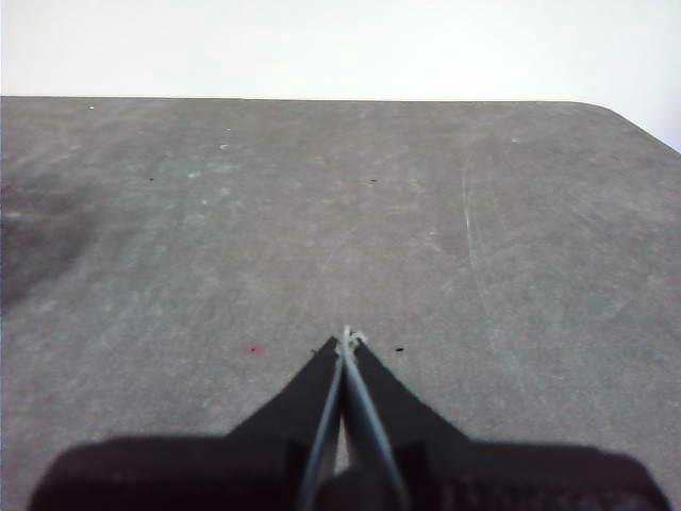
The surface at <90, 323> lies at roughly 308 millimetres from the camera.
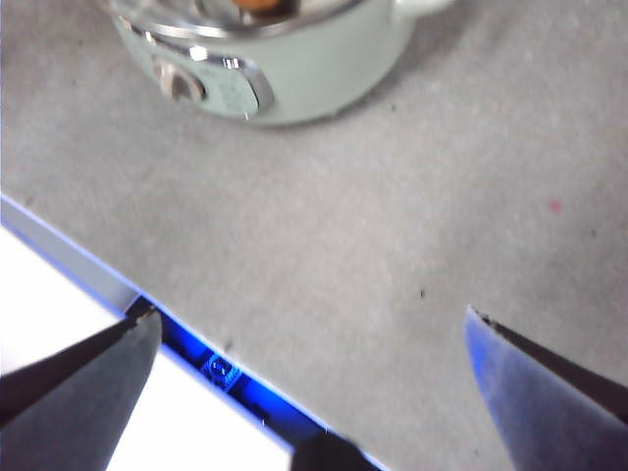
The surface at <145, 338> lies at roughly 111 millimetres from the camera.
